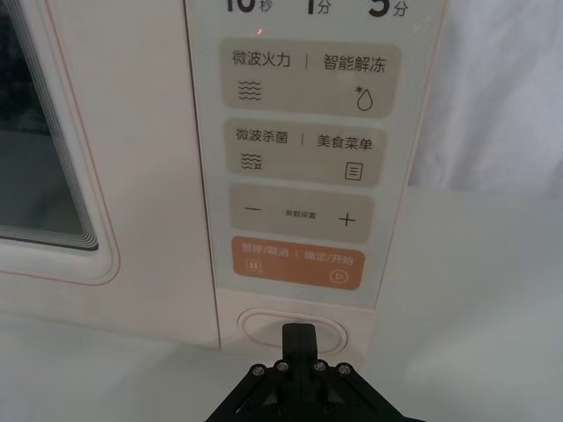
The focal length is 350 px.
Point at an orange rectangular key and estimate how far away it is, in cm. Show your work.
Position in the image: (298, 262)
Edges: (232, 255), (361, 271)
Span in pixels = sqrt((361 - 232)**2 + (271 - 255)**2) = 130 px
Actual span ~ 5.8 cm
Distance from the camera = focal length * actual span / span in pixels = 350 * 5.8 / 130 = 15.6 cm
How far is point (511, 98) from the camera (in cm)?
42.2
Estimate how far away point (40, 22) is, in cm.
11.9
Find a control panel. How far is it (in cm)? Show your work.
Position in the image: (299, 168)
Edges: (201, 154), (413, 154)
Span in pixels = 413 - 201 = 212 px
Actual span ~ 7.8 cm
Distance from the camera = focal length * actual span / span in pixels = 350 * 7.8 / 212 = 12.9 cm
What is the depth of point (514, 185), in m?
0.48
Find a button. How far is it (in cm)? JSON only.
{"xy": [264, 329], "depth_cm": 18.4}
